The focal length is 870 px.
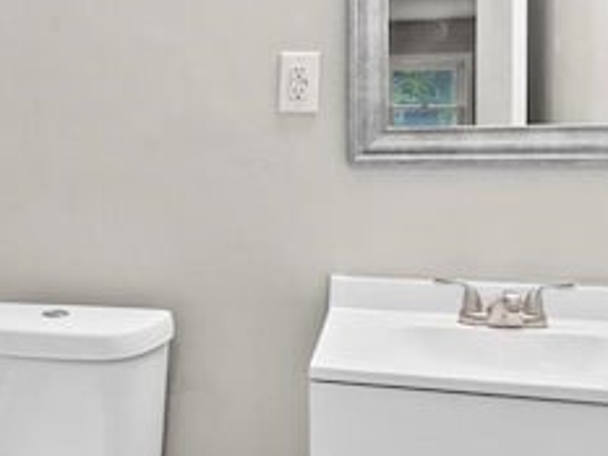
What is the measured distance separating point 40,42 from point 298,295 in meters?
0.77

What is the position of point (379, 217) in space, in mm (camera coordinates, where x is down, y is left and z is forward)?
(-24, -136, 1761)

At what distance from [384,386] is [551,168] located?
61cm

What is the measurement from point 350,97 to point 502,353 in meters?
0.53

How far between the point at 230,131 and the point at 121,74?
0.26 meters

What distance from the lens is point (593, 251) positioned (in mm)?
1739

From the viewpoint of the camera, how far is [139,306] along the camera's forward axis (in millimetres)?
1813

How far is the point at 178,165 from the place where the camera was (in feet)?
5.85

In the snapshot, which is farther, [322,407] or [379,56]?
[379,56]

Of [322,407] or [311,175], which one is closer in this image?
[322,407]

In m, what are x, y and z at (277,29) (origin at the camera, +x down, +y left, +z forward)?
(-0.40, 0.05, 1.74)

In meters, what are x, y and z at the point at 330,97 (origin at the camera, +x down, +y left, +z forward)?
(-0.26, -0.05, 1.75)

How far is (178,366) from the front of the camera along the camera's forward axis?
182 centimetres

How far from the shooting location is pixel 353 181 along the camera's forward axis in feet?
5.76

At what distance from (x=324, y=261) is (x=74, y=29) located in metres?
0.72

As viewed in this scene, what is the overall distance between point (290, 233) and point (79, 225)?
449 mm

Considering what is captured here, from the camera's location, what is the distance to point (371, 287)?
1749 mm

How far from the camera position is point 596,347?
1.63m

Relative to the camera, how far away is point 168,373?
1.81 metres

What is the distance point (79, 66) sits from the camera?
1.79m
